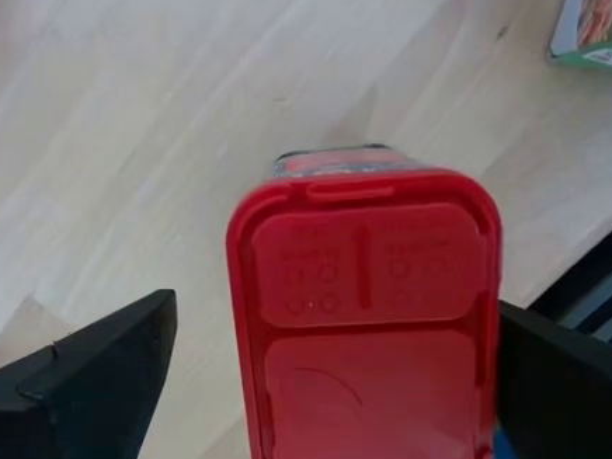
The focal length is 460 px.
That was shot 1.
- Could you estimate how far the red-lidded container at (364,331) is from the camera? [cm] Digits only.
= 8.1
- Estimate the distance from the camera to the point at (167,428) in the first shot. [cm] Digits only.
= 18.0
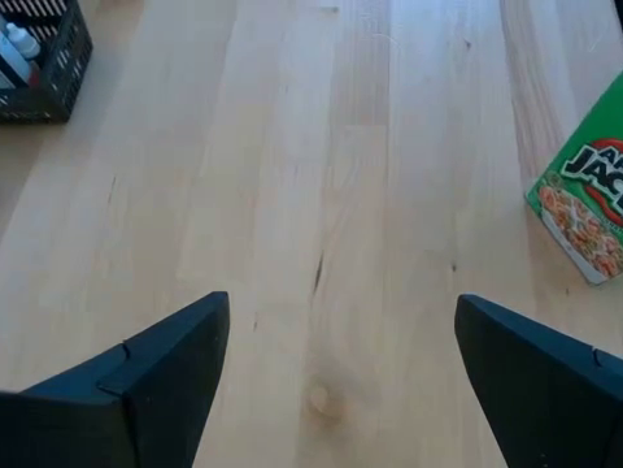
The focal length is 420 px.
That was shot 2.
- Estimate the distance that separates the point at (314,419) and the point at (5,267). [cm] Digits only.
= 24.5
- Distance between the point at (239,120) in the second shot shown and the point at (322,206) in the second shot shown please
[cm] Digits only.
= 10.4
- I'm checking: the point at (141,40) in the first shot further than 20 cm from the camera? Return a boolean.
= false
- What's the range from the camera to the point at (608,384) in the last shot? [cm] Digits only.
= 6.3
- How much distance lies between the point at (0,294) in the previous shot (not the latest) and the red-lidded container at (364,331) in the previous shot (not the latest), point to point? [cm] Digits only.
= 15.2
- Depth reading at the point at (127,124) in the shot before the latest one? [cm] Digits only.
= 15.1
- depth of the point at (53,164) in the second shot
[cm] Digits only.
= 33.3
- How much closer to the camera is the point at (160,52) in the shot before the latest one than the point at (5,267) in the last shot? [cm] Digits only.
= 15.2
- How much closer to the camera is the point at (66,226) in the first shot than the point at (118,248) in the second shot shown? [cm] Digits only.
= 13.9
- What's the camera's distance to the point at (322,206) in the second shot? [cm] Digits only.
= 30.3
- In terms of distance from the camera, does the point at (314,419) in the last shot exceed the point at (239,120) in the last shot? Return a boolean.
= false
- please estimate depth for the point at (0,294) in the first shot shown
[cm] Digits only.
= 16.5
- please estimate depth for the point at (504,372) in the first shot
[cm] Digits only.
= 9.2
